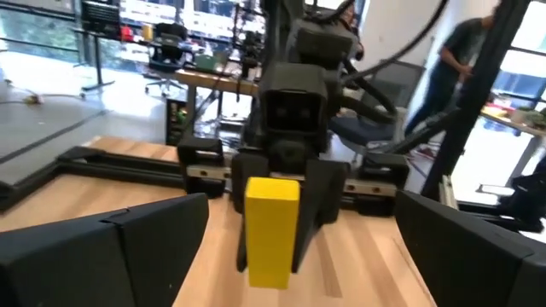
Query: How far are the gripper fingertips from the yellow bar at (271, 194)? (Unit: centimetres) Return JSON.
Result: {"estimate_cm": 1.9}
